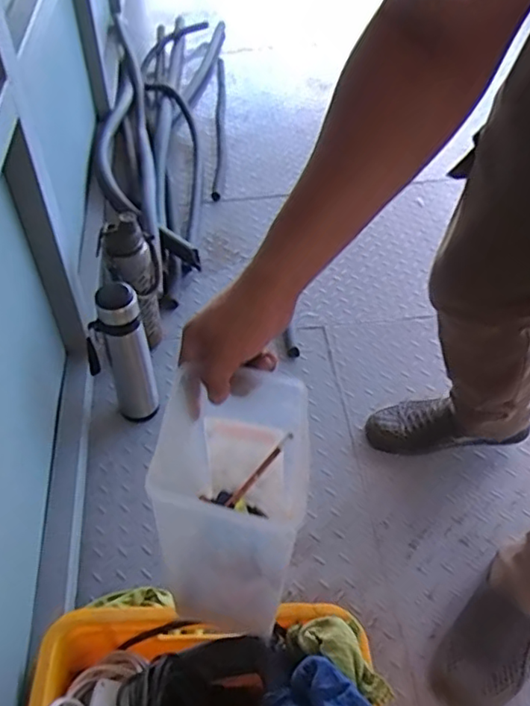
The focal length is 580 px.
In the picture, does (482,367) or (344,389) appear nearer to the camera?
(482,367)

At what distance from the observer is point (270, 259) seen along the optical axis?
0.484 m

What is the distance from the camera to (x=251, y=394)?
0.533 m

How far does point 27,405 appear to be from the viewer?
0.872m

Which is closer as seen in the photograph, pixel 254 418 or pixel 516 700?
pixel 254 418

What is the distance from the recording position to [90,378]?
106.8cm

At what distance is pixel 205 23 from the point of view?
214.3 cm

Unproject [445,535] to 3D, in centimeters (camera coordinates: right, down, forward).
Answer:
(29.0, 29.8, 93.3)

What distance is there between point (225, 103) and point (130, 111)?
1.000ft

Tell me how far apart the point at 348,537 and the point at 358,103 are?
661mm

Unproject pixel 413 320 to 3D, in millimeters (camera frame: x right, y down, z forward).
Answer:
(307, -60, 1258)

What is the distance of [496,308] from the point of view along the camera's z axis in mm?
662

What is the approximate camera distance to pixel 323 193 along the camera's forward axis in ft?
1.578

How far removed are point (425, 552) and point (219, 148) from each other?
3.974ft

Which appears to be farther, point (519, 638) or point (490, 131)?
point (519, 638)

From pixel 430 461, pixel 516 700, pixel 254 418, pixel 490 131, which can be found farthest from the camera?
pixel 430 461

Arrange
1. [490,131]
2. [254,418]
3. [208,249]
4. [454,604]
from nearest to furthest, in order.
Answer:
[254,418]
[490,131]
[454,604]
[208,249]

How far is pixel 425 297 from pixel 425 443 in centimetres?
38.0

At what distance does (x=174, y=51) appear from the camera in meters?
1.998

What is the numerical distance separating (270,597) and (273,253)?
282 mm

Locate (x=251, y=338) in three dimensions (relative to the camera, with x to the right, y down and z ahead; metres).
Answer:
(-0.013, -0.010, 0.496)

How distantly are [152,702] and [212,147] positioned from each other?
1.443m

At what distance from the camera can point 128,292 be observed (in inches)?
36.28
